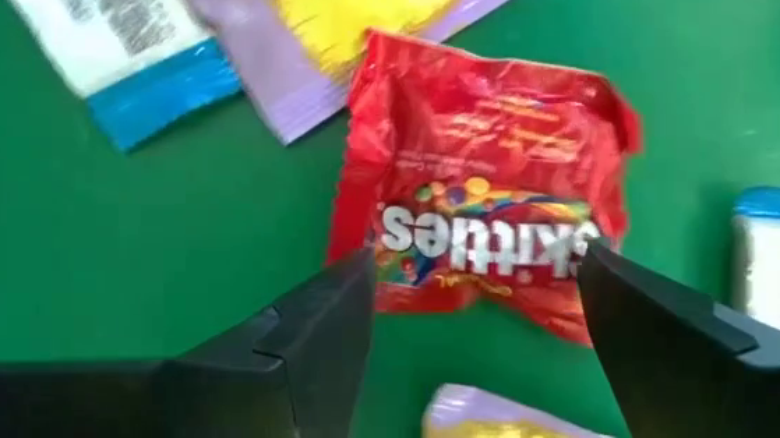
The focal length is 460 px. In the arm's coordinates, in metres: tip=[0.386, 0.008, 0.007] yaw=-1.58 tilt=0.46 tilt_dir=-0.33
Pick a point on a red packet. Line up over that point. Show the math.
Red packet: at (487, 201)
Where the gripper would land: (483, 266)
Offset right in the picture ≈ 0.000 m
Offset up in the picture ≈ 0.016 m
Picture right, in the arm's axes = (cos(yaw), sin(yaw)) = (cos(-1.58), sin(-1.58)) = (-0.009, -1.000)
Picture up, in the arm's axes = (-sin(yaw), cos(yaw)) = (1.000, -0.009)
Move = offset right · picture right + offset up · picture up = 0.000 · (-0.009, -1.000) + 0.016 · (1.000, -0.009) = (0.016, 0.000) m
New position = tip + move = (0.386, 0.008) + (0.016, 0.000) = (0.402, 0.008) m
Distance to move = √(0.016² + 0.000²) = 0.016 m
Already lined up (within 0.02 m)? 0.016 < 0.02, so yes
